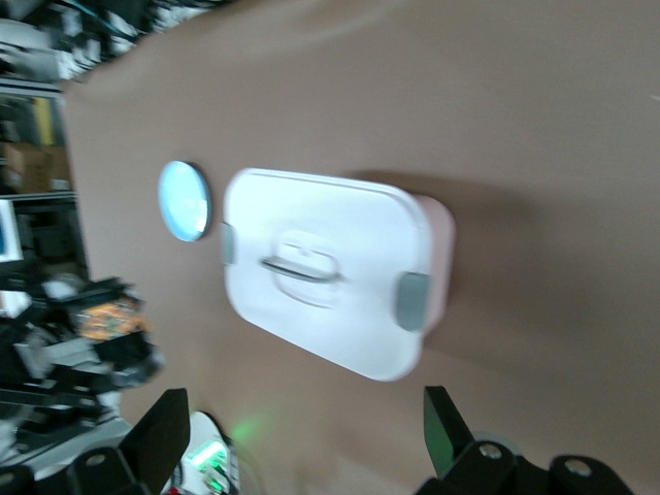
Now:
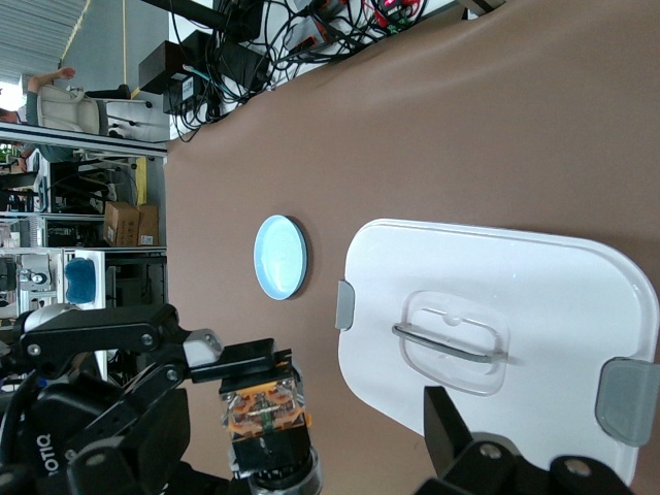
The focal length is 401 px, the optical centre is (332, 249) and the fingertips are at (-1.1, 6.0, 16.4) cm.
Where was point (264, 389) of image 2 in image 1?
[109, 309]
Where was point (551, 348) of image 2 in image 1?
[367, 269]
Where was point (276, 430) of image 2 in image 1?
[123, 335]
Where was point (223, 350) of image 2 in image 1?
[84, 286]
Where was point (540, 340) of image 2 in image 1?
[361, 264]
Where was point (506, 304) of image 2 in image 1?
[339, 237]
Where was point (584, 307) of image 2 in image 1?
[385, 237]
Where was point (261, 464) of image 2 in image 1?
[114, 358]
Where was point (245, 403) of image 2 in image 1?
[98, 319]
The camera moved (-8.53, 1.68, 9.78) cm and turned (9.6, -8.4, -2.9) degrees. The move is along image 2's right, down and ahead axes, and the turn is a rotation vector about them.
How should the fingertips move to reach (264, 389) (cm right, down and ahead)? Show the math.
Match in image 1: (109, 309)
Lens distortion: small
Corrected for the turn = (109, 309) rotated by (-9.6, 8.4, 2.9) degrees = (170, 364)
Disparity in x = 170 - 264 = -94 px
Pixels from centre = 170 - 332 = -162 px
Depth = (focal length * move right - pixels from centre * move ahead) / disparity = (401 * (-8.53) - (-162) * 9.78) / (-94) = (-3420.53 - (-1584.36)) / (-94) = -1836.17 / (-94) = 19.5 cm
Right of the camera = (x - centre x) * depth / focal length = (264 - 332) * 19.5 / 401 = -3.3 cm
Down from the camera = (y - centre y) * depth / focal length = (389 - 249) * 19.5 / 401 = 6.8 cm
From the fingertips = (right, down, depth) - fingertips = (-3.3, 6.8, 19.5) - (-1.1, 6.0, 16.4) = (-2.2, 0.8, 3.1) cm
If I closed now, would that point be between the fingertips? no
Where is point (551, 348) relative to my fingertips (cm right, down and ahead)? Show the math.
Match in image 1: (367, 269)
Lens distortion: small
Corrected for the turn = (367, 269) rotated by (-9.6, 8.4, 2.9) degrees = (426, 342)
Disparity in x = 426 - 551 = -125 px
Pixels from centre = 426 - 332 = 94 px
Depth = (focal length * move right - pixels from centre * move ahead) / disparity = (401 * (-8.53) - 94 * 9.78) / (-125) = (-3420.53 - 919.32) / (-125) = -4339.85 / (-125) = 34.7 cm
Right of the camera ~ 19.2 cm
Down from the camera ~ 8.7 cm
From the fingertips = (right, down, depth) - fingertips = (19.2, 8.7, 34.7) - (-1.1, 6.0, 16.4) = (20.3, 2.7, 18.3) cm
If I closed now, would that point be between the fingertips? no
